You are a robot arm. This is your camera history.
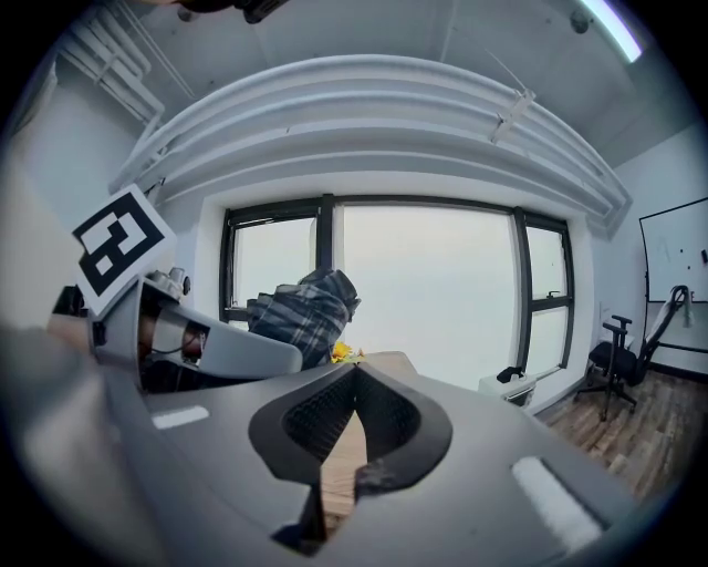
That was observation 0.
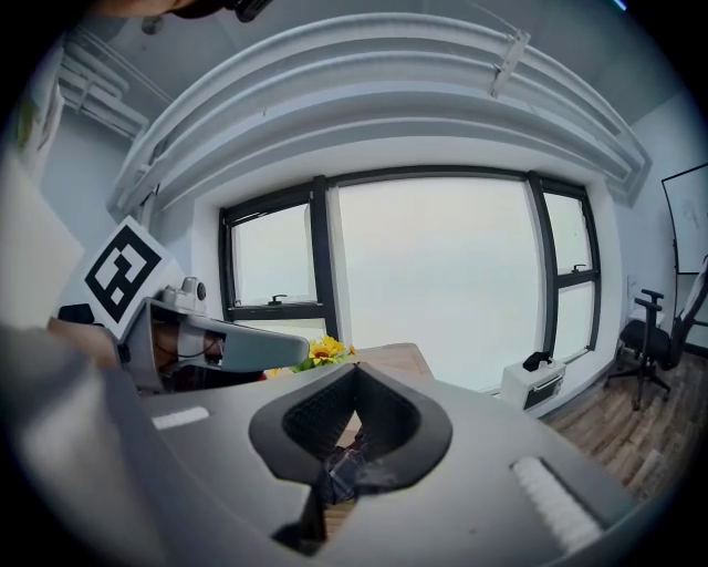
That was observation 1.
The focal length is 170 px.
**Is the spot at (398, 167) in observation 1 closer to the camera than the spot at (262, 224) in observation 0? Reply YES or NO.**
YES

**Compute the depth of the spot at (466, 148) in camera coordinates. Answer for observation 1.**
28.9 inches

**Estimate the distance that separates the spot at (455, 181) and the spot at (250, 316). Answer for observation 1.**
70.9 inches

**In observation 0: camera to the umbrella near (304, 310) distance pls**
5.6 inches

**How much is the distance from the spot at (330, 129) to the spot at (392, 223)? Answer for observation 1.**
27.2 inches

